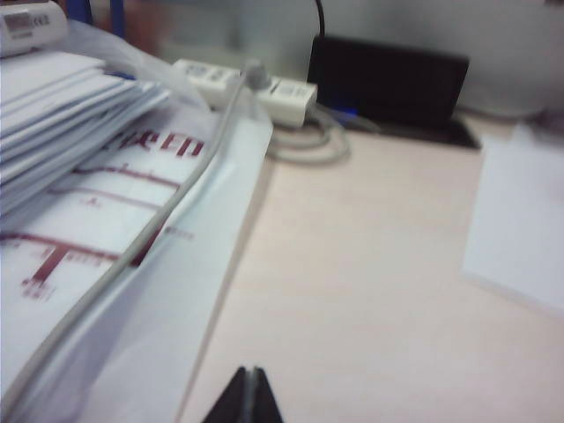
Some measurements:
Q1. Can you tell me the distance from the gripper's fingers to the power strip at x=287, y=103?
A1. 42.0 centimeters in a straight line.

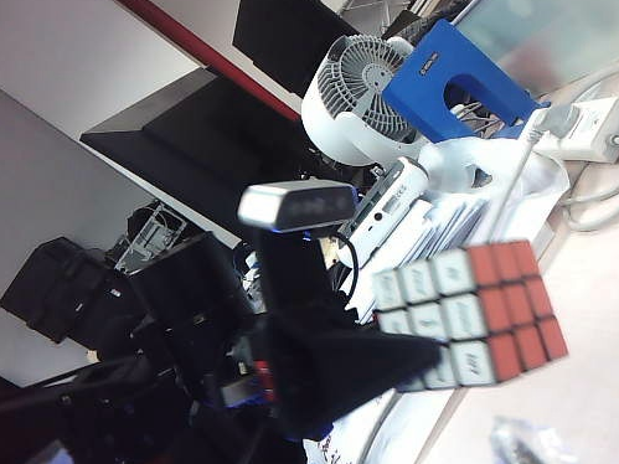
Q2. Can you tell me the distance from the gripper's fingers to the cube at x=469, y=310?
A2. 15.2 centimeters in a straight line.

